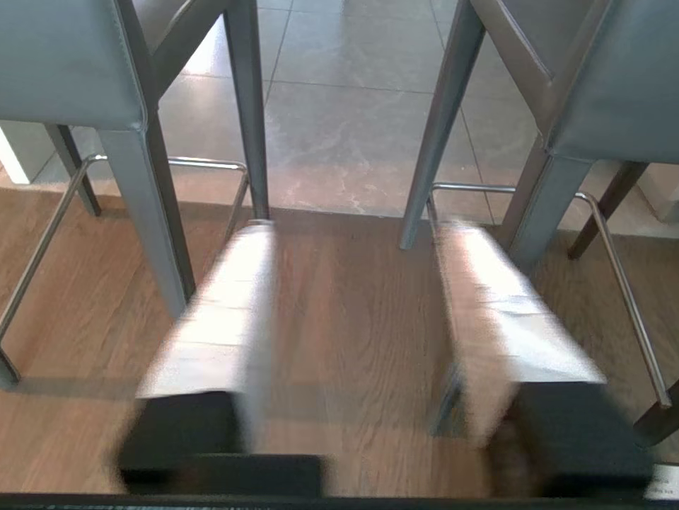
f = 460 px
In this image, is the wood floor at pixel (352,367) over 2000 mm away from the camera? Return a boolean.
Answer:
false
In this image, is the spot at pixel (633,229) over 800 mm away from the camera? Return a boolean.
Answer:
true
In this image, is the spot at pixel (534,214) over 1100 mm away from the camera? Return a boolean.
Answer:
false
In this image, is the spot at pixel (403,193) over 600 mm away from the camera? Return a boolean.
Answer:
true
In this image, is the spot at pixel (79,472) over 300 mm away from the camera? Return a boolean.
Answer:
true
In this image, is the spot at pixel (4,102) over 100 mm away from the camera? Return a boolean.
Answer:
true
